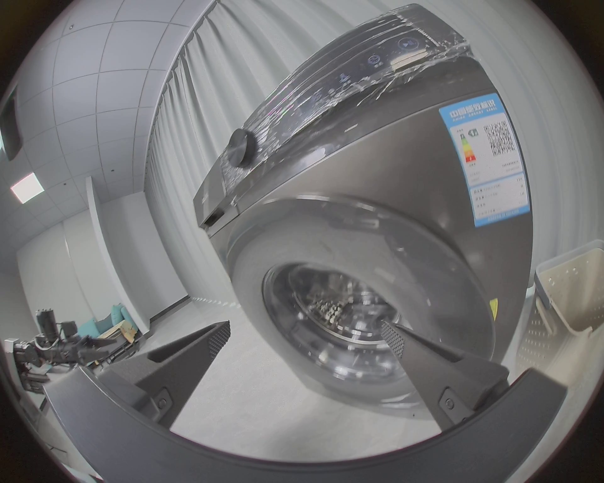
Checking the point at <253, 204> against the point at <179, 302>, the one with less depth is the point at <253, 204>.
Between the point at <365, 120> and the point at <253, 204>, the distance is 19.6 centimeters.
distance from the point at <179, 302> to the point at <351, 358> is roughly 404.6 centimeters
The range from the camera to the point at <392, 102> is 10.4 centimeters.
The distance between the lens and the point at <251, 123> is 19.9 centimeters.
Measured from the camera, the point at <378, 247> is 17.8 centimeters away.
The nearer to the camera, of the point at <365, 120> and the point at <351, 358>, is the point at <365, 120>.
